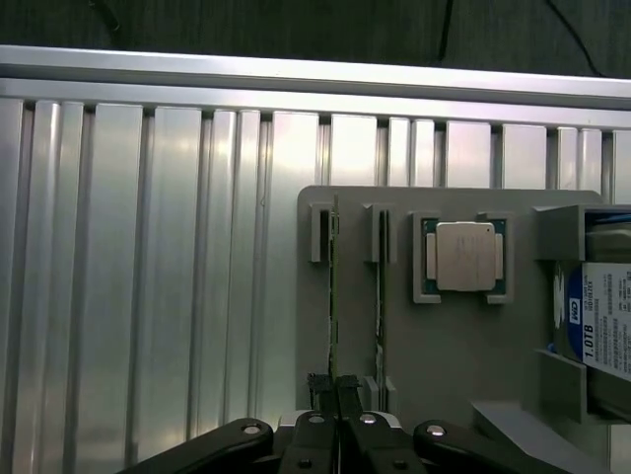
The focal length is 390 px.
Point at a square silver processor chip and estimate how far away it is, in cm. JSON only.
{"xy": [465, 244], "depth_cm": 24.1}
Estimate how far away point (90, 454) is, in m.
0.251
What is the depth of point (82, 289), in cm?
25.5
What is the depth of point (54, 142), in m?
0.258
